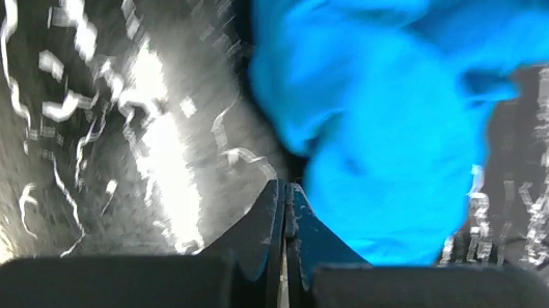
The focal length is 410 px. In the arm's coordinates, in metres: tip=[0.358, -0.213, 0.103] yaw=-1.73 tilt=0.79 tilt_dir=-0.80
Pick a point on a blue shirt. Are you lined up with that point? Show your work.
Blue shirt: at (394, 94)
Where the gripper would land if it went straight down: (196, 133)
Error right in the picture ≈ 0.088 m
Error up in the picture ≈ 0.025 m
Picture right, in the arm's axes = (cos(yaw), sin(yaw)) = (cos(-1.73), sin(-1.73)) = (-0.159, -0.987)
Picture up, in the arm's axes = (-sin(yaw), cos(yaw)) = (0.987, -0.159)
Move = error right · picture right + error up · picture up = 0.088 · (-0.159, -0.987) + 0.025 · (0.987, -0.159) = (0.011, -0.091) m
Goal = tip + move = (0.358, -0.213) + (0.011, -0.091) = (0.369, -0.304) m
Length of the move = √(0.011² + (-0.091)²) = 0.092 m
Lined up (within 0.02 m)? 0.092 ≥ 0.02, so no
